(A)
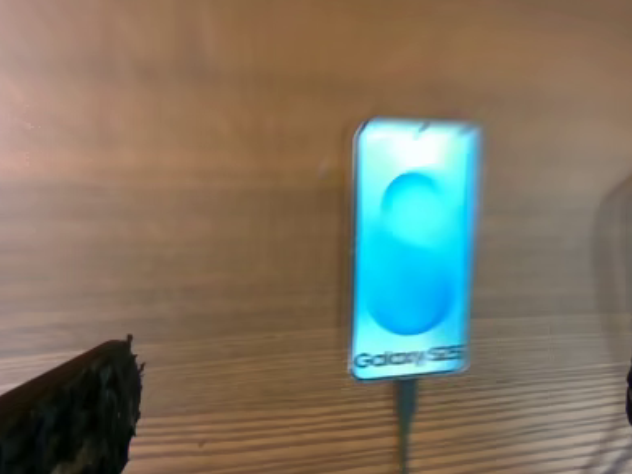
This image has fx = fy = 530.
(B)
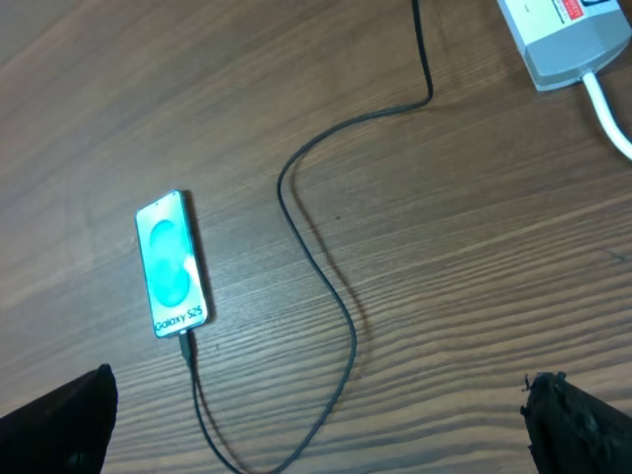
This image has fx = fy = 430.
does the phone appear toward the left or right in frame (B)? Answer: left
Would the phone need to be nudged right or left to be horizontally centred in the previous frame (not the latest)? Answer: left
